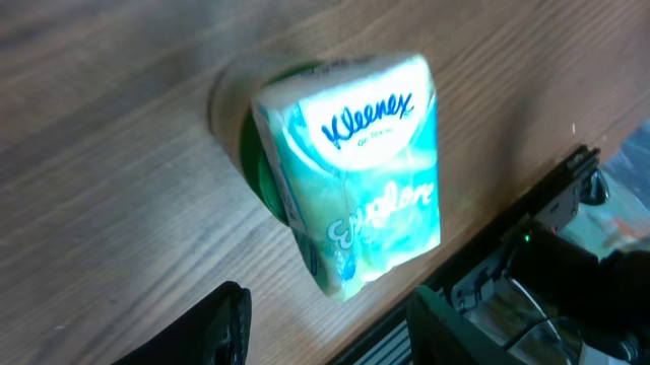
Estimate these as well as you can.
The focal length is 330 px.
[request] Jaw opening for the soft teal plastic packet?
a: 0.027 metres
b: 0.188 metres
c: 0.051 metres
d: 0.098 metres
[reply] c
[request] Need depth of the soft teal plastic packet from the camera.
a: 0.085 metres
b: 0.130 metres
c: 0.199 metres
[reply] a
